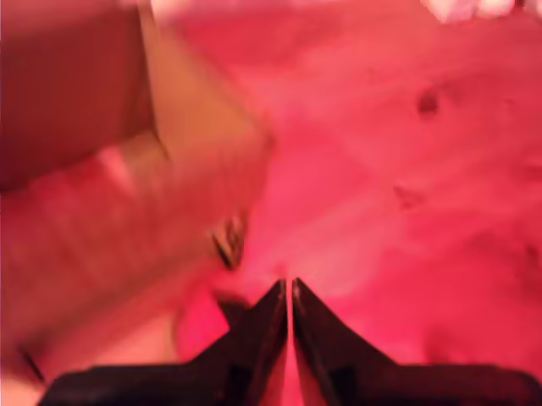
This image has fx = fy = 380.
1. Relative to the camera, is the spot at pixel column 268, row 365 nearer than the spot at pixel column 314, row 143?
yes
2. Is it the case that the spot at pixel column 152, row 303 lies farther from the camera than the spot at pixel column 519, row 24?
no
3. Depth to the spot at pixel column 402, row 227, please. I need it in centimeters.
roughly 35.2 centimeters
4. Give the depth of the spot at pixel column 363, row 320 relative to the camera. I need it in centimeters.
roughly 30.2 centimeters
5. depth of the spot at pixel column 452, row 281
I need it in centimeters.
roughly 33.1 centimeters
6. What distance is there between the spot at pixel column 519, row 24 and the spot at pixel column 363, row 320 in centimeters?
roughly 53.0 centimeters
